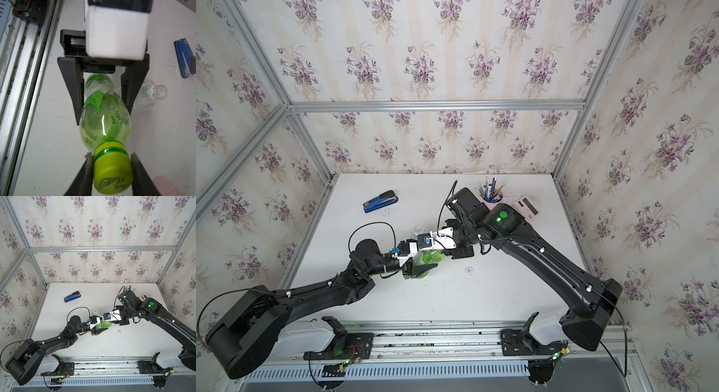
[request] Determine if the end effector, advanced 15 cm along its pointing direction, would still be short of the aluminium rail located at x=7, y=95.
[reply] yes
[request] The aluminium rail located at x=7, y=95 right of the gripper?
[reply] no
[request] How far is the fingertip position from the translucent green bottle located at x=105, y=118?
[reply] 3.3 cm
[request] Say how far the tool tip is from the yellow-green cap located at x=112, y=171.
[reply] 2.5 cm
